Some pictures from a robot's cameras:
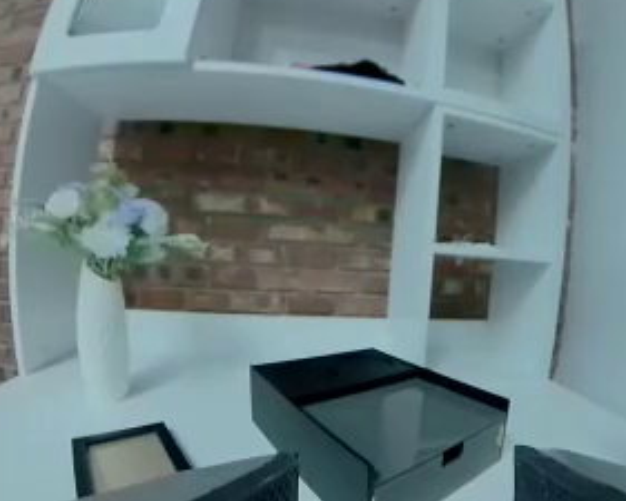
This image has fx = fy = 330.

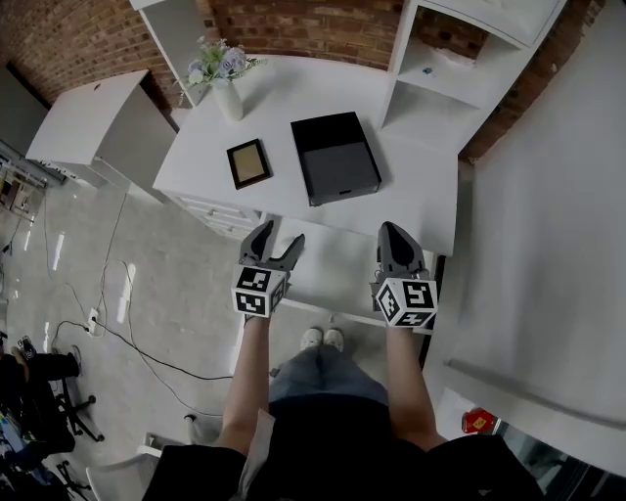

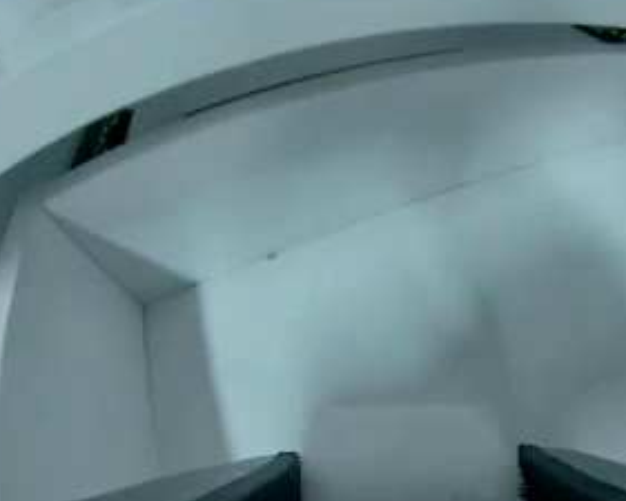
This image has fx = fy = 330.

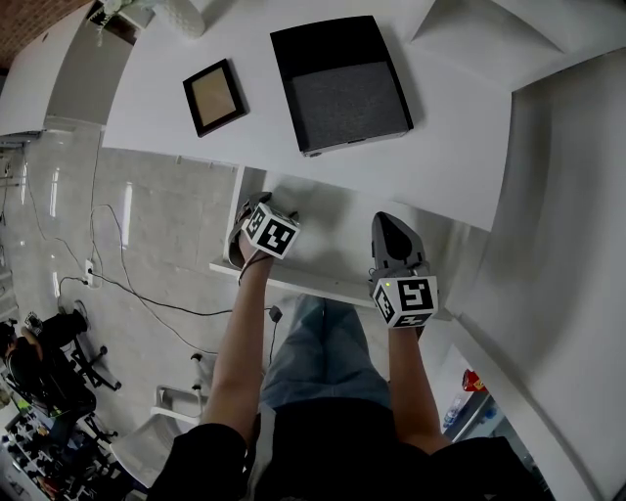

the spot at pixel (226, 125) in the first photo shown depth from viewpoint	80 centimeters
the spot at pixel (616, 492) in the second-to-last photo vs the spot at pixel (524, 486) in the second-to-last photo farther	The spot at pixel (524, 486) in the second-to-last photo
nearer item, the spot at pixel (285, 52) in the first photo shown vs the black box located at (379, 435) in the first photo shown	The black box located at (379, 435) in the first photo shown
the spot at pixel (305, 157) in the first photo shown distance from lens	80 centimeters
